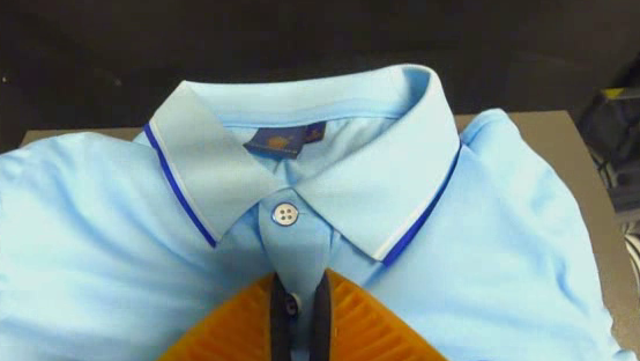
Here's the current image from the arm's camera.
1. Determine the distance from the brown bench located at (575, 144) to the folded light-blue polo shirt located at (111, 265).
around 280 mm
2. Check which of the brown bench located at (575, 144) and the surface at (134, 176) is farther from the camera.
the brown bench located at (575, 144)
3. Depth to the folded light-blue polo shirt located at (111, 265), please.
around 157 mm
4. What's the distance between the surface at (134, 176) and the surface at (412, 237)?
around 139 mm
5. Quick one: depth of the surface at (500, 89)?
around 784 mm
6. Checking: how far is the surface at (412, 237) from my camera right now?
around 159 mm
